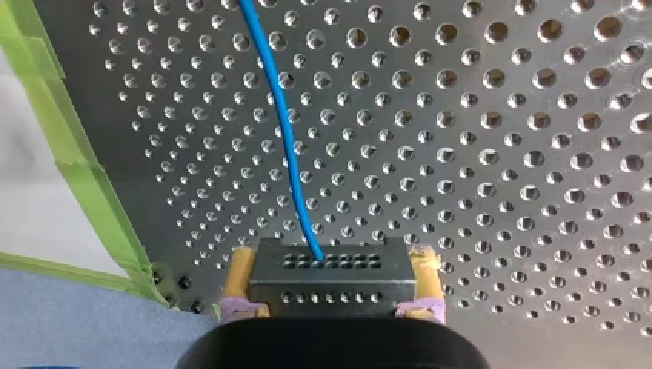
From the lens, the point at column 618, row 226 is about 0.228 m away.
The point at column 391, row 232 appears at a camera distance of 0.277 m.
From the look of it, the point at column 348, row 85 is 0.226 m from the camera.
Of the point at column 457, row 288 and the point at column 274, row 39, the one sitting further away is the point at column 457, row 288.
